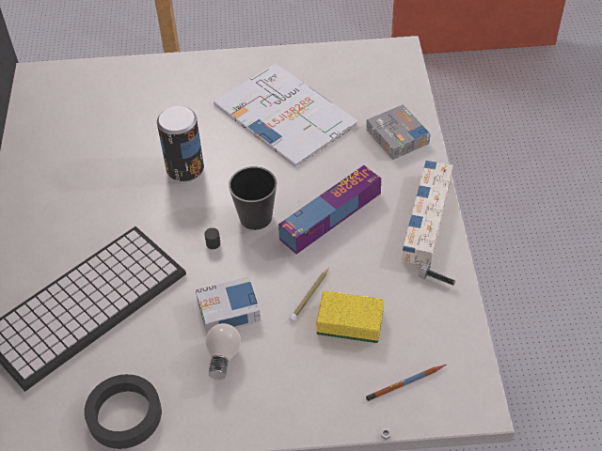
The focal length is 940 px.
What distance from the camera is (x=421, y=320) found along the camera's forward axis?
1417mm

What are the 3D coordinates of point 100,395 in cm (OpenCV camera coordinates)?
(-28.3, 23.9, 132.2)

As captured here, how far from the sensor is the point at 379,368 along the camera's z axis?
1365mm

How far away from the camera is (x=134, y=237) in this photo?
151.5 cm

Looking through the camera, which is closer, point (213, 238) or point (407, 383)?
point (407, 383)

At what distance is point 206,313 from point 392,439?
332mm

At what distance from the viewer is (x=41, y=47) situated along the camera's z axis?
111.52 inches

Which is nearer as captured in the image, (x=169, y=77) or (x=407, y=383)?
(x=407, y=383)

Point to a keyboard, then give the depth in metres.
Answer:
[83,305], 1.430 metres

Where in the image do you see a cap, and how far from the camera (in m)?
[213, 238], 1.497 m

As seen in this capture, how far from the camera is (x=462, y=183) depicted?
2.432 meters

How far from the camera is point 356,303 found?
4.594ft

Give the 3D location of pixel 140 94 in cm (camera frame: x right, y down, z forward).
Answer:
(-30.1, -24.6, 176.1)

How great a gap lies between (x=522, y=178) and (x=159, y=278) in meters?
1.277

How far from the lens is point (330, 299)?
4.616ft

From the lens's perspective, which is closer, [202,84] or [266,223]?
[266,223]

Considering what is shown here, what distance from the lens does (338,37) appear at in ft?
9.278

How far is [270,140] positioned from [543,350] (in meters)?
0.859

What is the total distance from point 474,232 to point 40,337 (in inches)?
49.07
